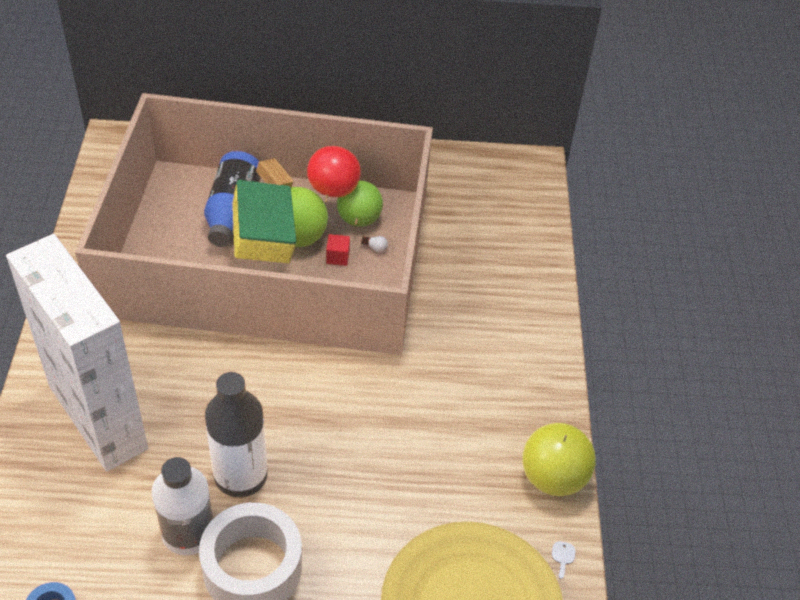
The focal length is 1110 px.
depth of the key at pixel x=563, y=555
(Unit: cm)
Answer:
123 cm.
How far from the camera would you say the box at pixel x=80, y=350 is, in cm?
Answer:
110 cm.
Going by depth from the camera, is the bottle at pixel x=236, y=437 the nearer one relative to point x=133, y=354?
Answer:
Yes.
How much more depth does point x=244, y=163 have than point x=53, y=329, in cm?
Answer:
40 cm.
Guess how far point x=260, y=385 is from the lens. (Unit: cm)
Answer:
136 cm.
